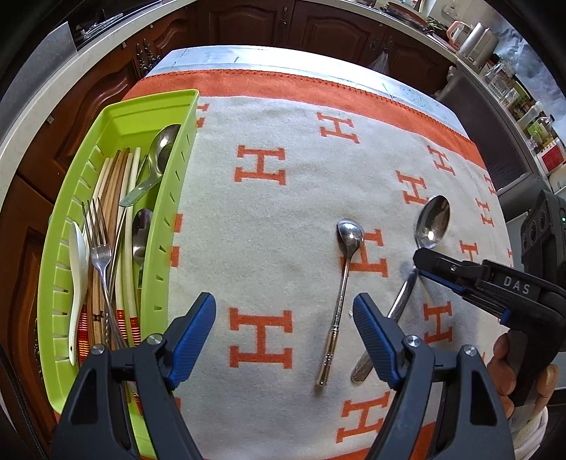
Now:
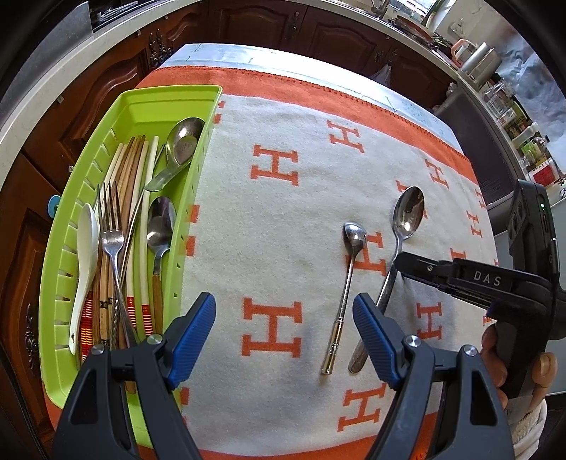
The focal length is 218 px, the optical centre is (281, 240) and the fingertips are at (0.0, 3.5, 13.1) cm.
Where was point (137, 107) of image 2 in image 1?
[121, 120]
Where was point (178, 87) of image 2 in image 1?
[158, 95]
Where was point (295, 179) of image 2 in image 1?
[282, 178]
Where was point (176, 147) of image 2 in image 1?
[158, 157]
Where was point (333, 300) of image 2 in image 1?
[326, 307]
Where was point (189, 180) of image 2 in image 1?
[162, 189]
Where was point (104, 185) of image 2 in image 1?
[93, 201]
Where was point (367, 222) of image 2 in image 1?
[364, 219]
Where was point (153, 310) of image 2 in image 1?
[140, 323]
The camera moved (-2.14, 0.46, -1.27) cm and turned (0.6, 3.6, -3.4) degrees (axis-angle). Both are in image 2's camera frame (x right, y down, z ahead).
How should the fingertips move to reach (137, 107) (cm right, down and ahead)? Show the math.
Same point in image 1: (121, 120)
Lens distortion: too large to triangulate
Depth ≈ 16.8 cm
Right of the camera ≈ -15.9 cm
Down from the camera ≈ -14.7 cm
Offset = (right, down, depth) - fingertips = (-15.9, -14.7, 16.8) - (0.0, 3.5, 13.1) = (-15.9, -18.2, 3.7) cm
If I closed now, would that point be between the fingertips? no
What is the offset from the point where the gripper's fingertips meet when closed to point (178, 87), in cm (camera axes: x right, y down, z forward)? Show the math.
Same point in image 1: (158, 95)
Lens distortion: too large to triangulate
Depth ≈ 16.0 cm
Right of the camera ≈ -10.3 cm
Down from the camera ≈ -15.3 cm
Offset = (right, down, depth) - fingertips = (-10.3, -15.3, 16.0) - (0.0, 3.5, 13.1) = (-10.3, -18.8, 2.9) cm
If I closed now, would that point be between the fingertips? no
